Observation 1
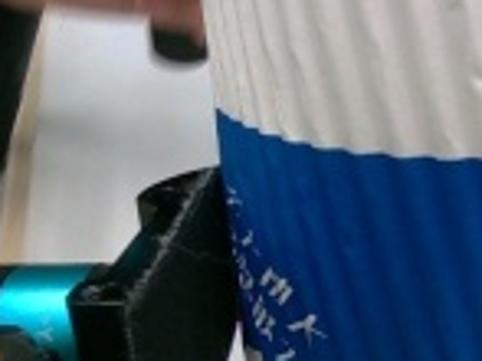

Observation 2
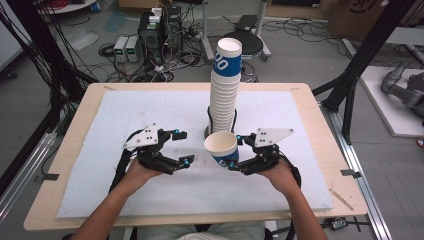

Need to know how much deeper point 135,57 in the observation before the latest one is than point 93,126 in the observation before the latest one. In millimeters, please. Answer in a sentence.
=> From the camera, point 135,57 in the observation before the latest one is more distant than point 93,126 in the observation before the latest one by 64 mm.
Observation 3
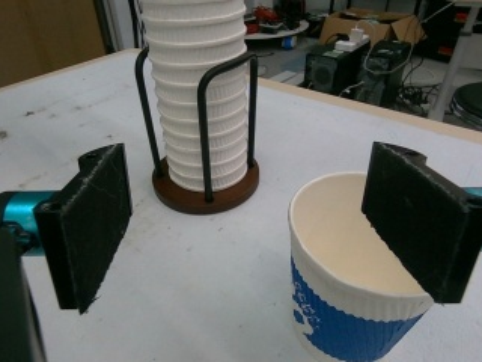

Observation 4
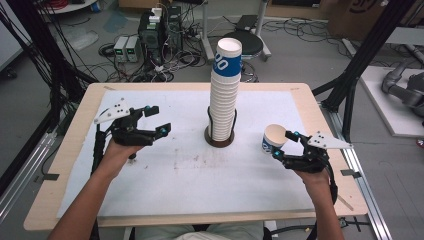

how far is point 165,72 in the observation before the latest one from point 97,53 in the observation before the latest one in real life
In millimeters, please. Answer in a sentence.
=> The 3D distance between point 97,53 in the observation before the latest one and point 165,72 in the observation before the latest one comes to 2016 mm.
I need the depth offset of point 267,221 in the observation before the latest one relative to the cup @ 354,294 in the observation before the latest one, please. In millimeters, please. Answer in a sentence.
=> Relative to the camera, point 267,221 in the observation before the latest one is deeper than the cup @ 354,294 in the observation before the latest one by 151 mm.
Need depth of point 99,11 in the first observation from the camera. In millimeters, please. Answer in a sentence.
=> The z-distance from the camera to point 99,11 in the first observation is 317 mm.
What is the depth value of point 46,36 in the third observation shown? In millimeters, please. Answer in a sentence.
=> Point 46,36 in the third observation shown has a depth from the camera of 1710 mm.
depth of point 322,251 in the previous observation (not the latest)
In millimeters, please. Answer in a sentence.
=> The distance between the lens and point 322,251 in the previous observation (not the latest) is 204 mm.
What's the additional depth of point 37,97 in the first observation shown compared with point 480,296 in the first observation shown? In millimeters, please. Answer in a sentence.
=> Along the optical axis, point 37,97 in the first observation shown lies beyond point 480,296 in the first observation shown by 389 mm.
